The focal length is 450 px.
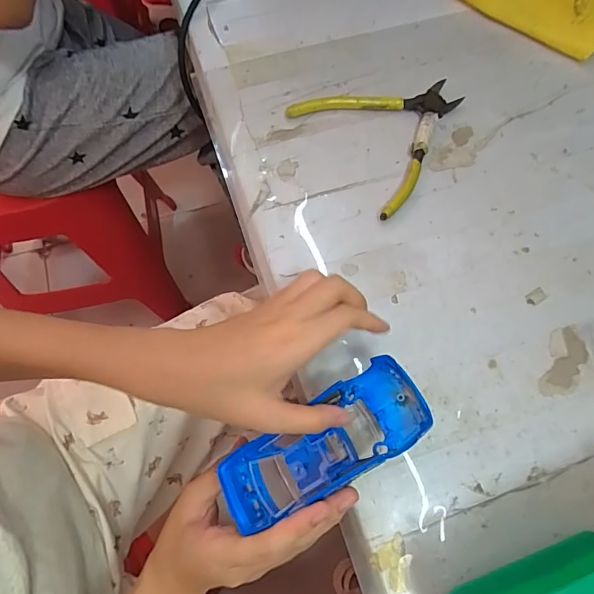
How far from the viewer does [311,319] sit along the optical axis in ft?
0.870

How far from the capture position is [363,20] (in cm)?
44.2

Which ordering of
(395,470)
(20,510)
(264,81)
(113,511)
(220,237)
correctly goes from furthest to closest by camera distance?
(220,237)
(113,511)
(264,81)
(20,510)
(395,470)

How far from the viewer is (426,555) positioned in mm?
274

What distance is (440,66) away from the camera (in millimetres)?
426

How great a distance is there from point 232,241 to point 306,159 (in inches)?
36.31

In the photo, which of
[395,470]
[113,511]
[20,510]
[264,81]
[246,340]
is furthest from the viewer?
[113,511]

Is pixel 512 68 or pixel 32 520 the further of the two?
pixel 512 68

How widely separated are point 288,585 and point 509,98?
0.979 metres

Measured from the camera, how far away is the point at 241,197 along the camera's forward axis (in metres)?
0.368

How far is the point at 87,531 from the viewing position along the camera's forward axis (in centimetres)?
41.5

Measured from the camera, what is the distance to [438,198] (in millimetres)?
370

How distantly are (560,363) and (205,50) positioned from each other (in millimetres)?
413

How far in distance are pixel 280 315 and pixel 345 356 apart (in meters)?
0.075

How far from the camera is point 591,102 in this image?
417mm

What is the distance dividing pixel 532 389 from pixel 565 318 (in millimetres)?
64

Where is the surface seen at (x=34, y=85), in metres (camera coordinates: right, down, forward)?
(-0.316, -0.255, 0.537)

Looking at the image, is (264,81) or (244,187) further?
(264,81)

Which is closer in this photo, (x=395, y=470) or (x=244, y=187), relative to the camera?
(x=395, y=470)

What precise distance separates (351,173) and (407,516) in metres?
0.260

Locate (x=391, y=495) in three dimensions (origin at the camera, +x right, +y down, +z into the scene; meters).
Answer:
(0.061, 0.128, 0.286)

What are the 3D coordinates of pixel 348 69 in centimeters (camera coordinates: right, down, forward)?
(4.8, -21.5, 42.0)

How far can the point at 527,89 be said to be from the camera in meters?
0.416
